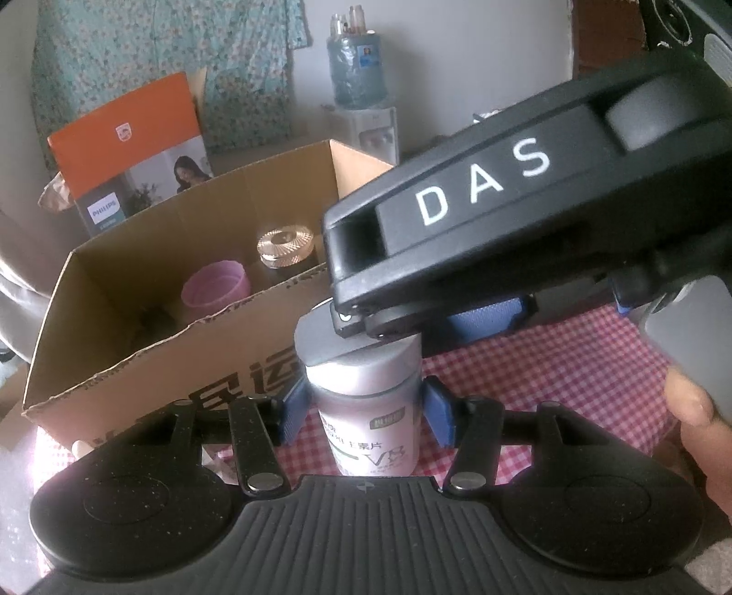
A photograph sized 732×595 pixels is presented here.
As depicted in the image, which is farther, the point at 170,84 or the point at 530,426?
the point at 170,84

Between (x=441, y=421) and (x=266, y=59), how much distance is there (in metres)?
1.592

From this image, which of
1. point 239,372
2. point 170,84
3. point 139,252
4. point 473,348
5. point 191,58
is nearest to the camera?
point 239,372

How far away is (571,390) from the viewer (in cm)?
20.1

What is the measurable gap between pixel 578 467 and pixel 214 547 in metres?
0.073

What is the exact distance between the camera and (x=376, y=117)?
136.4cm

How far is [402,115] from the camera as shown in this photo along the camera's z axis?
161.7 cm

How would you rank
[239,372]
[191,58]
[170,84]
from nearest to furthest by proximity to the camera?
[239,372] → [170,84] → [191,58]

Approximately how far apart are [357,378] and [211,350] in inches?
3.14

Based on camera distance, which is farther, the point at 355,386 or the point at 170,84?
the point at 170,84

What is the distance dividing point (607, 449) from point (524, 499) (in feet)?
0.096

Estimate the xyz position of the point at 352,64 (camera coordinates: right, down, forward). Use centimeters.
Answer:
(-6.1, -99.2, 118.1)

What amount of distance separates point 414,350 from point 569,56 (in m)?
2.930

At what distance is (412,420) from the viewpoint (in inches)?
5.17

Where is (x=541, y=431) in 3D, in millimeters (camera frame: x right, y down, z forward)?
(45, 33, 76)

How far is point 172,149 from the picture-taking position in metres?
0.743

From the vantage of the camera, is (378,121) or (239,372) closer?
(239,372)

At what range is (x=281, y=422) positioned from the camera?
3.87 inches

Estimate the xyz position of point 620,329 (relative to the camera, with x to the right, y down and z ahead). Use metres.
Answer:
(0.211, 0.022, 0.229)

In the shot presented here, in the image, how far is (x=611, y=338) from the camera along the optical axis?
22.6 cm

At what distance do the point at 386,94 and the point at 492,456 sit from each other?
1.614m

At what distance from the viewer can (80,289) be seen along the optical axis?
8.96 inches

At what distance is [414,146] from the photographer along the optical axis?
1.755m
